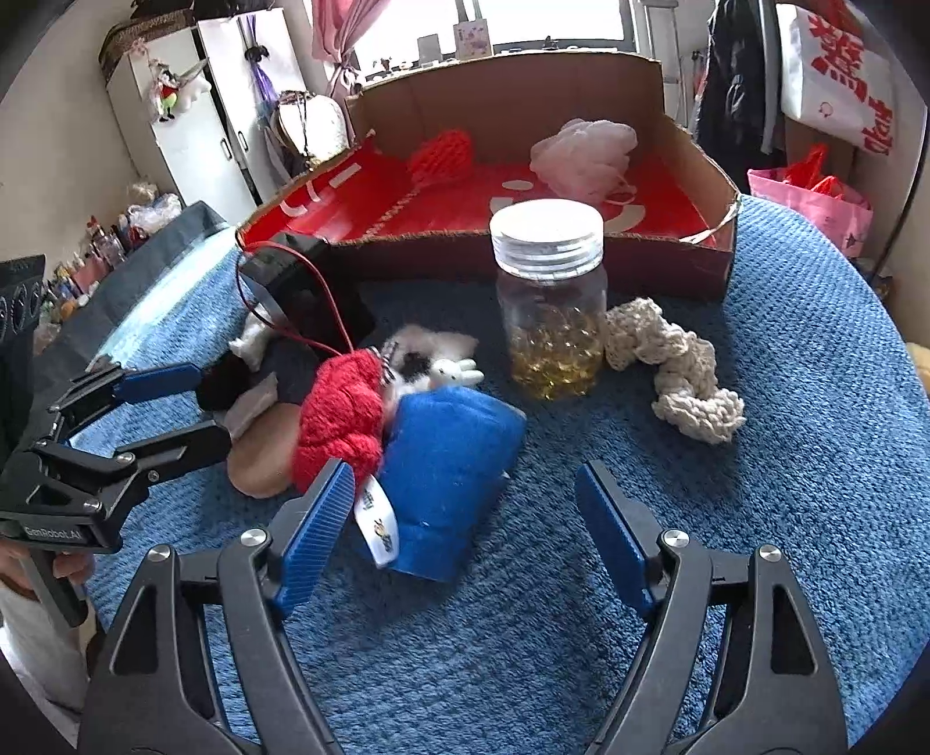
1. Please work out how wide the blue pouch is. Round it.
4 cm
2. The cardboard box at column 508, row 100 is how far from the camera? Round it.
32 cm
3. What's the camera's distance to the jar? Round it.
11 cm
4. depth check: the blue blanket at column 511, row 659 vs the blue pouch, which is farther
the blue pouch
